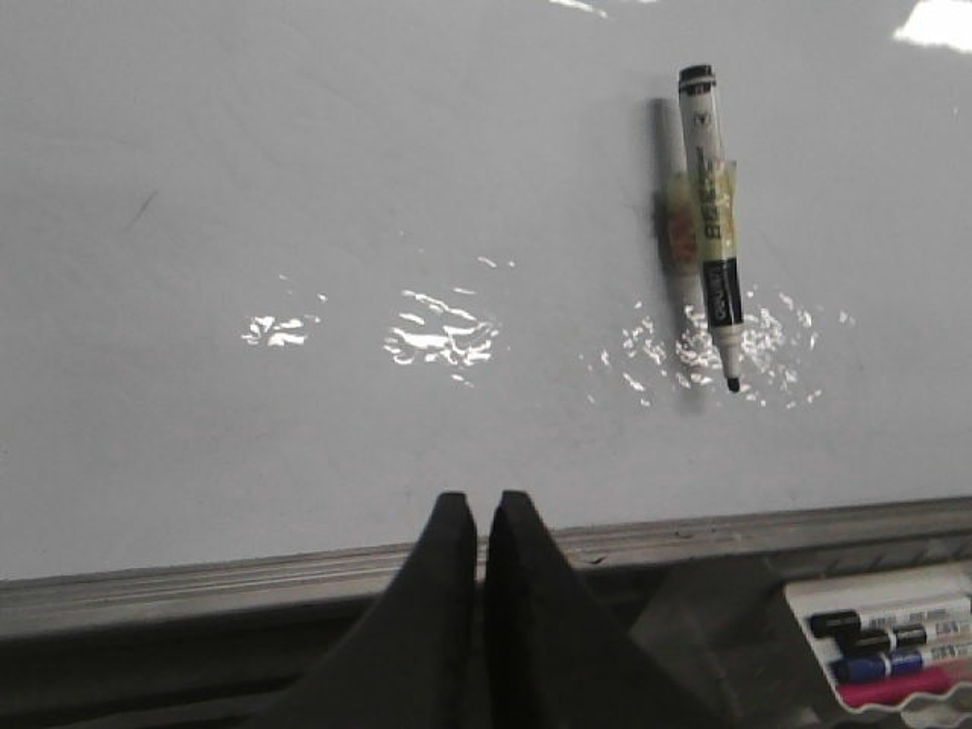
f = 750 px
Query: I need to point straight at the marker at (710, 173). How much left/right, how much up/down?
Result: Shift it 3.7 inches right and 1.0 inches up.
Query: how much further does the gripper need to advance to be level with the marker at (710, 173)
Result: Roughly 8.2 inches.
